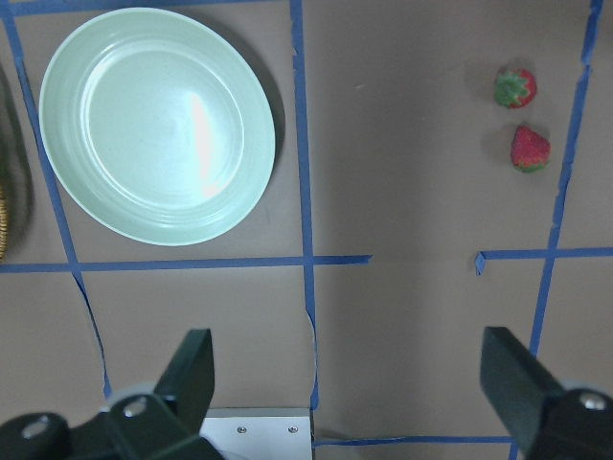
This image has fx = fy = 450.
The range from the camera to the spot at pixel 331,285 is 456 millimeters.
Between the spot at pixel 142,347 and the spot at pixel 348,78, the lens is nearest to the spot at pixel 348,78.
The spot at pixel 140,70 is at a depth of 374 millimeters.
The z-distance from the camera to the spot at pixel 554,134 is 394 millimeters.
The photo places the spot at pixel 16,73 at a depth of 383 millimeters.
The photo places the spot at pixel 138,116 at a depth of 389 millimeters.
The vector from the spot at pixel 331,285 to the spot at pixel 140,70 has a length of 264 millimeters.
